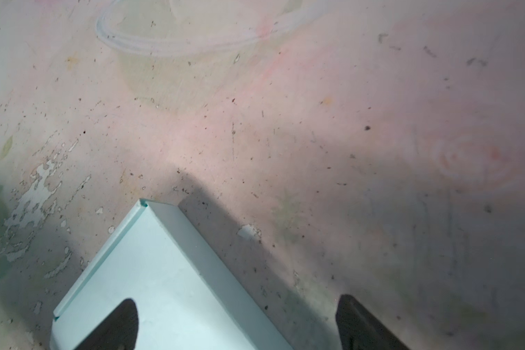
how far in front of the tool tip is the box seen at (x=176, y=299), along the approach
[cm]
About 3.0cm.
aim check on the box seen at (x=176, y=299), tolerance 3cm
(Y/N)
N.
